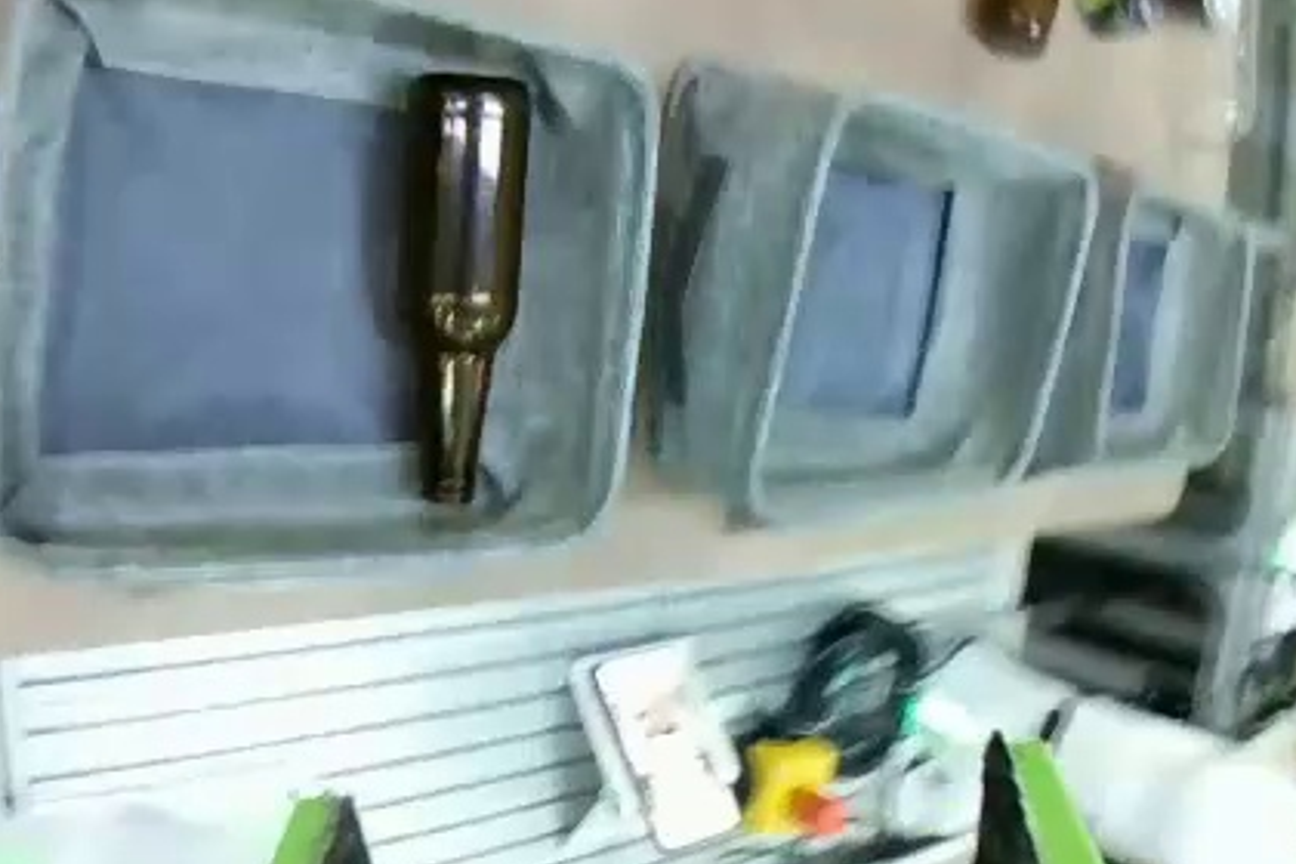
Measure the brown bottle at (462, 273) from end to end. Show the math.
Real size ≈ 19.3 cm
Edges: (452, 504), (472, 79)
Size in the image = sqrt((472 - 452)^2 + (504 - 79)^2) = 425 px
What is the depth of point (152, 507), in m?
0.448
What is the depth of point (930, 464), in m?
0.733
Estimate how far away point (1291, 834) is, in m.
0.837
